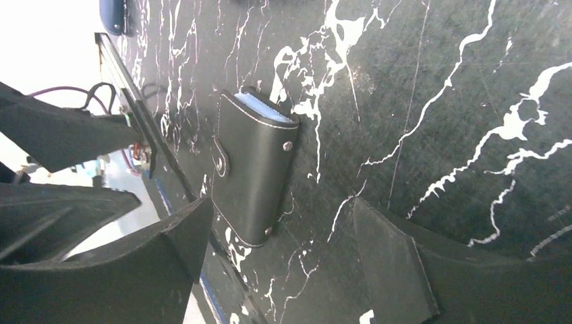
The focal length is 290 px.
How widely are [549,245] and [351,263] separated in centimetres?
9.6

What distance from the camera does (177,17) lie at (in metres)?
0.32

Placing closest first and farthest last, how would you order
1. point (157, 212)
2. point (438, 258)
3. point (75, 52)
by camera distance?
point (438, 258) < point (157, 212) < point (75, 52)

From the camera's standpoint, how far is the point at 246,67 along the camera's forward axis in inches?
9.04

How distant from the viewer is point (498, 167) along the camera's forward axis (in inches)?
4.35

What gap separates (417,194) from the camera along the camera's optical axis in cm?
13.7

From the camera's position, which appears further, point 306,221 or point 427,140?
point 306,221

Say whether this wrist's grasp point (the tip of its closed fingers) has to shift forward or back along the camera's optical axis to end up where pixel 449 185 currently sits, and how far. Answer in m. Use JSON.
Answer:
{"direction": "back", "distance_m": 0.024}

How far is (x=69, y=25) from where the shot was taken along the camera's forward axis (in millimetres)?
627

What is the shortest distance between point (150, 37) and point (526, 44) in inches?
16.70

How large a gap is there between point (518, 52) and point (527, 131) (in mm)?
28

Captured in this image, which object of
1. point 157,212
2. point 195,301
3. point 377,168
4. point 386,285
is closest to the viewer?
point 386,285

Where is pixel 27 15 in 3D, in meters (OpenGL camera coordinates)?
(-0.519, 0.298, -0.581)

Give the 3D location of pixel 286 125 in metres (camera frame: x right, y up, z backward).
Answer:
(0.000, 0.024, -0.181)

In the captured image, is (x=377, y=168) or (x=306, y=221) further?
(x=306, y=221)

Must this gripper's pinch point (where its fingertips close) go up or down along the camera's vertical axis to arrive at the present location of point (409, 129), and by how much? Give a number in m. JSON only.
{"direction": "up", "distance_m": 0.036}

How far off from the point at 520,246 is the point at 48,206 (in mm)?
230

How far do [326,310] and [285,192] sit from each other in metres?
0.09

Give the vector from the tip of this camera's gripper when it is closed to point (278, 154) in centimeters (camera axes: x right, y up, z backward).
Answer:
(-0.4, 2.6, -4.1)

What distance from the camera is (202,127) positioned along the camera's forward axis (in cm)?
31.0

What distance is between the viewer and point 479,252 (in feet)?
0.24

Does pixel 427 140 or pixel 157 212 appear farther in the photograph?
pixel 157 212

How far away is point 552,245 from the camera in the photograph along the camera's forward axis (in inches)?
4.01

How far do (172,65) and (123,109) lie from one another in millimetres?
274

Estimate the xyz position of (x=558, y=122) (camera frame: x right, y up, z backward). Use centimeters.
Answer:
(9.0, 1.4, -9.6)

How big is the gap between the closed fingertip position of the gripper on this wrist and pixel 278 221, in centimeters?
8.3

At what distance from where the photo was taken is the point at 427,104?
12.7 centimetres
